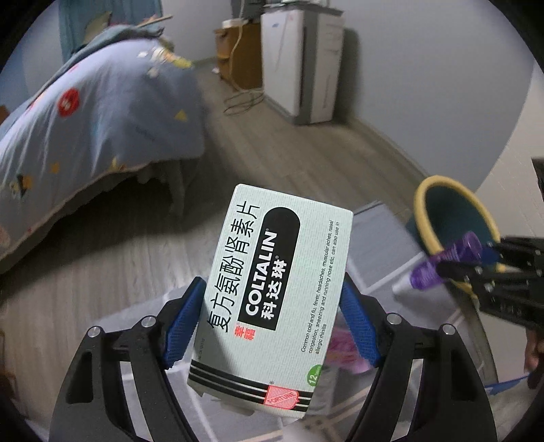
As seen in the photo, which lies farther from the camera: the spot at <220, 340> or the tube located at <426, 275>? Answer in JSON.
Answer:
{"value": "tube located at <426, 275>"}
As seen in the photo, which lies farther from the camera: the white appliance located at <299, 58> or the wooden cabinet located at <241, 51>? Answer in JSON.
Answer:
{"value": "wooden cabinet"}
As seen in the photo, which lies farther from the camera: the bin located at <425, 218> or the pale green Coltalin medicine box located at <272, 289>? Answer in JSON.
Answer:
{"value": "bin"}
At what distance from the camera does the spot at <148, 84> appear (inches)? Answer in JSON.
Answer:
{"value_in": 13.1}
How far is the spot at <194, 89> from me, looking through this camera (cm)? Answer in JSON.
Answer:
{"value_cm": 41.1}
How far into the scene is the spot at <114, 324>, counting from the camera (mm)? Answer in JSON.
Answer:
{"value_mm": 209}
